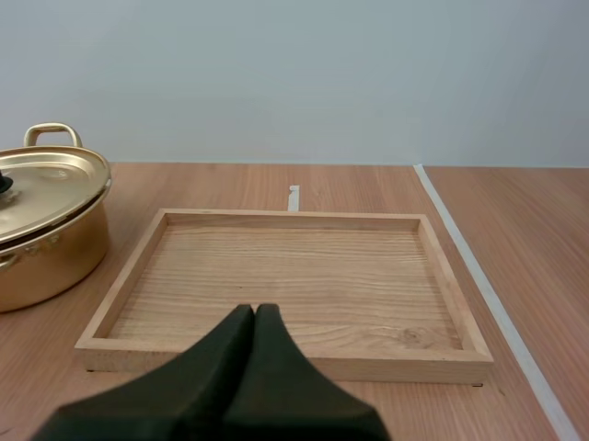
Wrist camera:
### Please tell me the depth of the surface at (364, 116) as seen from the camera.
43.9 cm

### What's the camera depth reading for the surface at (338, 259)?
31.4 cm

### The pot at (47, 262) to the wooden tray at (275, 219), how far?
18.6 cm

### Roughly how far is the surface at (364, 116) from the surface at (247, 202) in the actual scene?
18.0 cm

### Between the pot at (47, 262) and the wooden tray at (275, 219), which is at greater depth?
The wooden tray

